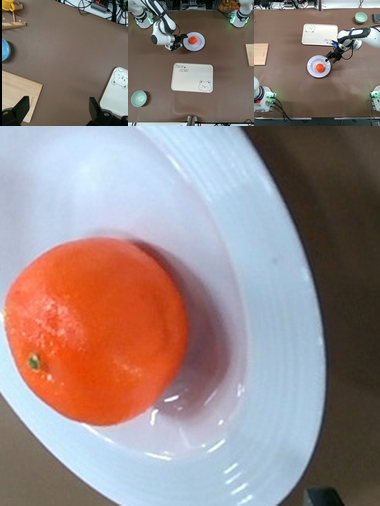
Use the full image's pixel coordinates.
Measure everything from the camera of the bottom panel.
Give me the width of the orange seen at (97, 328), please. About 7.1cm
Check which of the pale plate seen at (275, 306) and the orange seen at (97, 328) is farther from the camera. The orange
